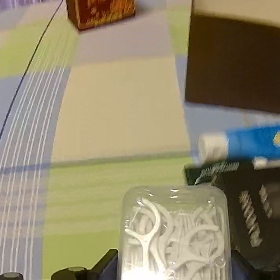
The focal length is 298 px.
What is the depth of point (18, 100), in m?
0.339
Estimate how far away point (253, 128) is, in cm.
30.1
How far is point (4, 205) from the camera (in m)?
0.259
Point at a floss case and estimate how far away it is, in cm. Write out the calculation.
Location: (175, 248)
Edges: (119, 262), (230, 261)
Size in the image = √((230 - 119)² + (262 - 261)²) = 111 px
Physical size ≈ 5.0 cm
Distance = focal length × physical size / size in the image = 298 × 5.0 / 111 = 13.4 cm
